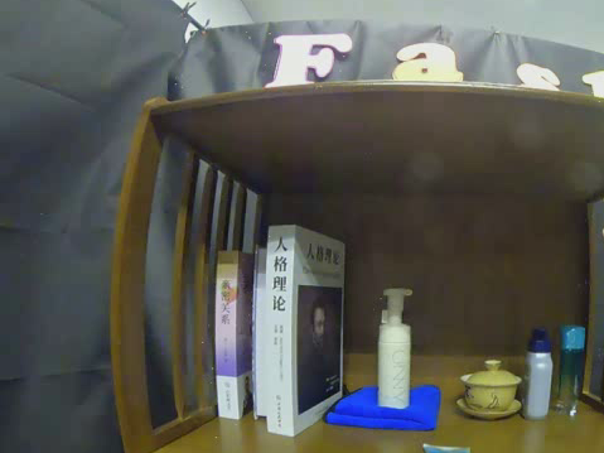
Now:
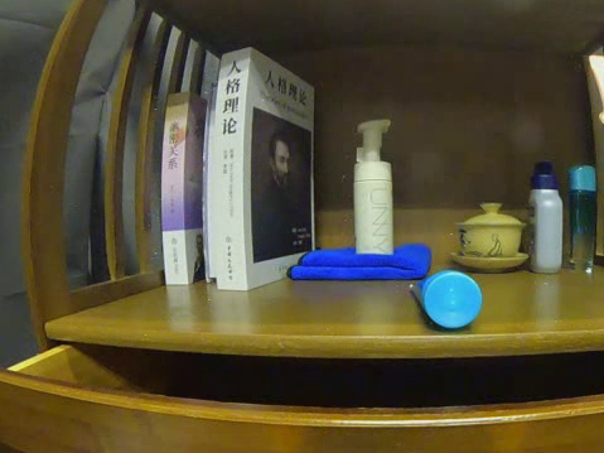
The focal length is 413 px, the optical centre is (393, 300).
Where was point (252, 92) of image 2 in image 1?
[297, 270]
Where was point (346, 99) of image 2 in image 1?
[373, 248]
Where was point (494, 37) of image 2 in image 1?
[508, 190]
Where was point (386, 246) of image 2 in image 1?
[403, 397]
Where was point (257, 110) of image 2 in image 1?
[301, 286]
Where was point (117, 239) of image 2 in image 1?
[182, 377]
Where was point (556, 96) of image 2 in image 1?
[560, 241]
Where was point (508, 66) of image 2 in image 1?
[518, 216]
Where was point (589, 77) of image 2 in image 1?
[591, 224]
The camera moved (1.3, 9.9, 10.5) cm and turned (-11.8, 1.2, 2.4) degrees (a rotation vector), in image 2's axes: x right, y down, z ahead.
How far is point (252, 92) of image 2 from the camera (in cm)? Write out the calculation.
Same point in image 1: (297, 270)
Lens distortion: too large to triangulate
Estimated depth ~ 33.2 cm
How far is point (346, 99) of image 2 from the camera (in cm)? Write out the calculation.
Same point in image 1: (373, 248)
Lens distortion: too large to triangulate
Estimated depth ~ 51.8 cm
